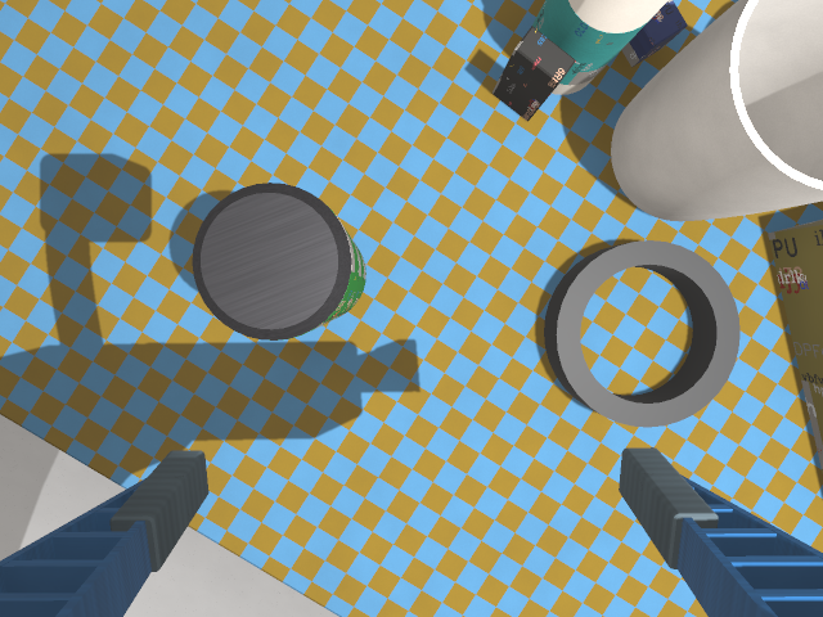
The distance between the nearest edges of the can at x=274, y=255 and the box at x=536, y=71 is 11.7 centimetres.
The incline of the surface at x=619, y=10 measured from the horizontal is 70 degrees.
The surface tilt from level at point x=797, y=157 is 87 degrees.
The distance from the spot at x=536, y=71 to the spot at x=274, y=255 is 16.4 centimetres.
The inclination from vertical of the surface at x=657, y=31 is 90 degrees.
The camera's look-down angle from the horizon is 87 degrees.
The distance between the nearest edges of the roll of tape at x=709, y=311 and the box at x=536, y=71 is 8.5 centimetres.
